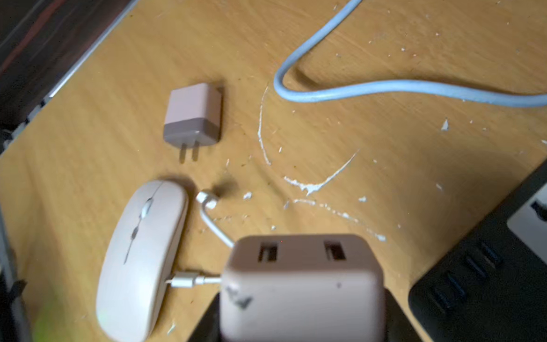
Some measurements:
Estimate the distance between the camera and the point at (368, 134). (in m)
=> 0.217m
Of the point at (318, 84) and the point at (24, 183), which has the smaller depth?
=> the point at (318, 84)
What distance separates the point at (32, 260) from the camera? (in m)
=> 0.329m
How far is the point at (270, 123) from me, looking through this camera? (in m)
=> 0.253m
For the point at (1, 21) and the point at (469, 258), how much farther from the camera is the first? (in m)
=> 0.228m
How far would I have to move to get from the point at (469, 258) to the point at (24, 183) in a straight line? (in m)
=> 0.426m
